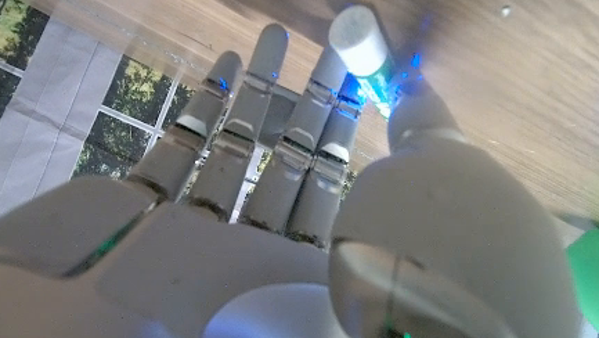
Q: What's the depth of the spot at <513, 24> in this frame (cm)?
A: I'd say 9 centimetres.
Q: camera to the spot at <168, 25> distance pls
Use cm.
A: Somewhere near 26 centimetres.
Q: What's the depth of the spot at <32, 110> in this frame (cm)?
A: The spot at <32, 110> sits about 59 centimetres away.
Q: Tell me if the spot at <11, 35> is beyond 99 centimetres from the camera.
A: No.
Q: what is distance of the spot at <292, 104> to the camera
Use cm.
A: Estimated at 28 centimetres.
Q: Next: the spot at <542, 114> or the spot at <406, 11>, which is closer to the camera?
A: I'd say the spot at <406, 11>.
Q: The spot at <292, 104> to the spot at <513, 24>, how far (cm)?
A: That's roughly 20 centimetres.
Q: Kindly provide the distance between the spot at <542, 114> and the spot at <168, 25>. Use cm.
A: 27 centimetres or so.
